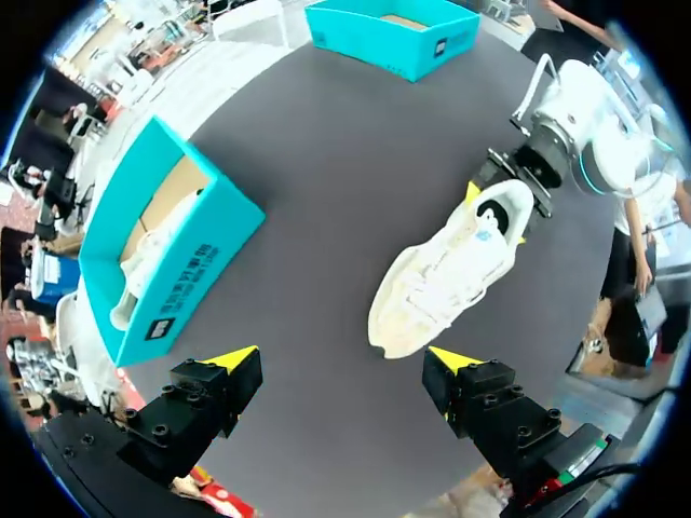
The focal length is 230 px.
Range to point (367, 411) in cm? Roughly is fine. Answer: 30 centimetres, roughly.
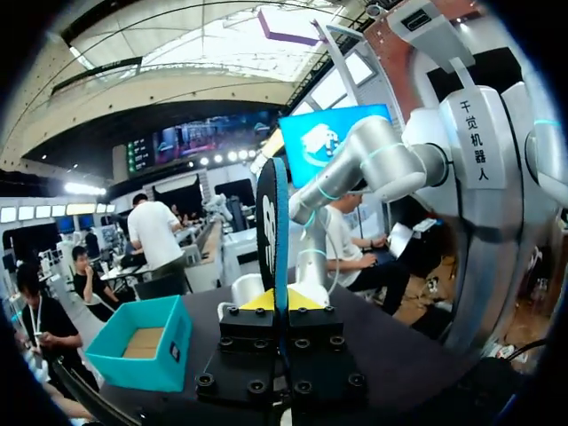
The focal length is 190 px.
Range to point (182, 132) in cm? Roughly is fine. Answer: 571 centimetres, roughly.
